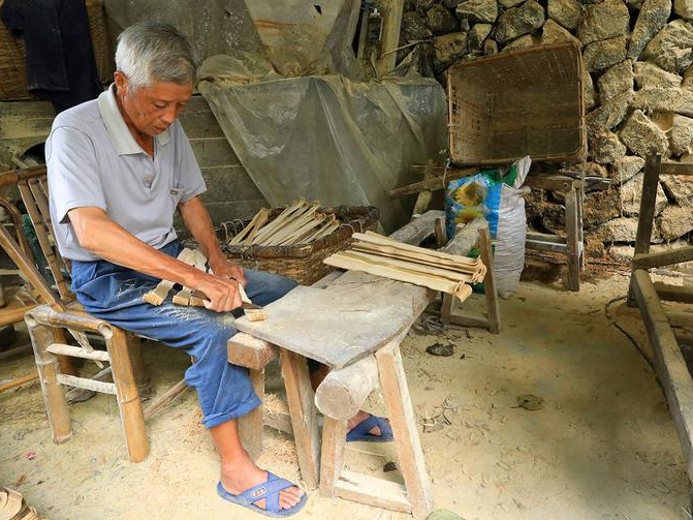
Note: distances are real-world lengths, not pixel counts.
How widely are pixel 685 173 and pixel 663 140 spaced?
1342mm

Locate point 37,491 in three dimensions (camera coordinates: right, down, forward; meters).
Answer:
(-1.30, 0.98, 2.10)

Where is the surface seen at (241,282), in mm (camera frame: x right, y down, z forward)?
(-483, 104, 2288)

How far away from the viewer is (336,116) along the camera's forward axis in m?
3.88

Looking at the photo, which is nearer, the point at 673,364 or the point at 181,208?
the point at 673,364

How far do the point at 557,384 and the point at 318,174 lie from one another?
2.25 meters

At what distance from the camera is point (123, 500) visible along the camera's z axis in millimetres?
2033

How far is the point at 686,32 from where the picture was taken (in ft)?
13.3

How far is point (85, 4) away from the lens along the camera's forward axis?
341 centimetres

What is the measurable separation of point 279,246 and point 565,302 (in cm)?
233

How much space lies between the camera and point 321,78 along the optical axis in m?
3.79

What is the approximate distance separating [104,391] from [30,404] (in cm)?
90

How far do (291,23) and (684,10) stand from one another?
3093 millimetres

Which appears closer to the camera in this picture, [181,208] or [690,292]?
[181,208]

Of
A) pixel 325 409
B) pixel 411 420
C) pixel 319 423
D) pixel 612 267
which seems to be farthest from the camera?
pixel 612 267

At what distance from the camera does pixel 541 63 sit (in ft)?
13.4

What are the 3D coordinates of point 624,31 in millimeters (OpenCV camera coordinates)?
(2283, -1876, 4144)

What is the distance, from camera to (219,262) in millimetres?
2423

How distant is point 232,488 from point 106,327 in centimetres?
83

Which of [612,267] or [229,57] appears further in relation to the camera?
[612,267]

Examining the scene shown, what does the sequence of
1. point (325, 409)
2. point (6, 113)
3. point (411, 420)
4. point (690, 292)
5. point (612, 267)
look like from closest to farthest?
point (325, 409) < point (411, 420) < point (690, 292) < point (6, 113) < point (612, 267)

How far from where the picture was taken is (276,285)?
236 centimetres

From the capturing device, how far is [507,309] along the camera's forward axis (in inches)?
147
